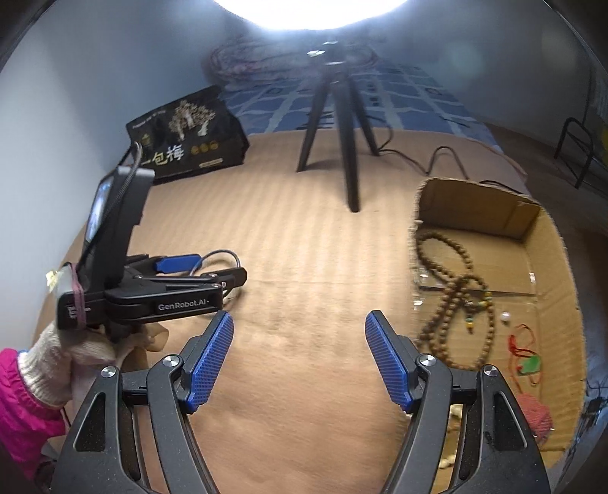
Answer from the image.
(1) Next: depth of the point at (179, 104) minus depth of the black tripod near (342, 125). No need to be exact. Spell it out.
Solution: Seven centimetres.
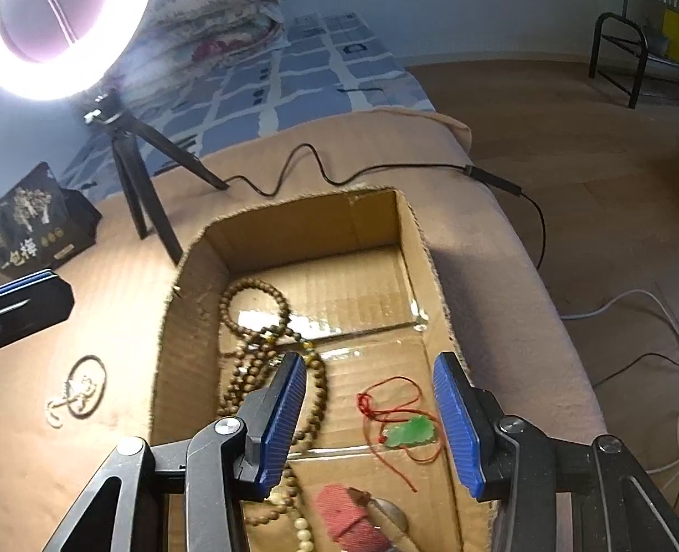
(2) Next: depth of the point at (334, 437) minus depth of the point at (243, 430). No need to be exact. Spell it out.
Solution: Twelve centimetres.
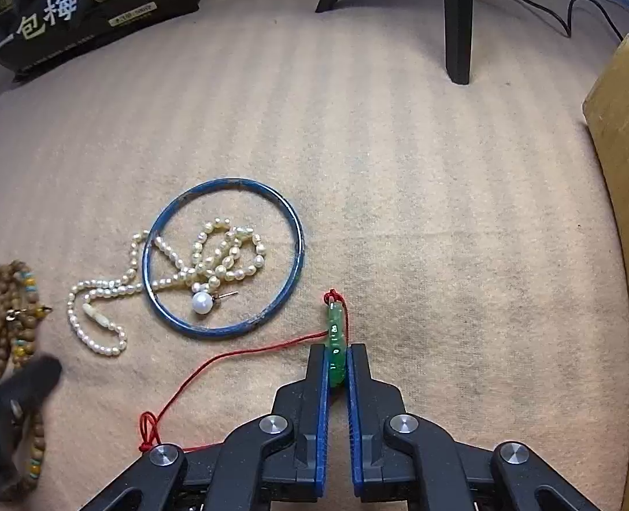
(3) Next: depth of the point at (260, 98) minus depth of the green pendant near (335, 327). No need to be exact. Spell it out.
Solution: Six centimetres.
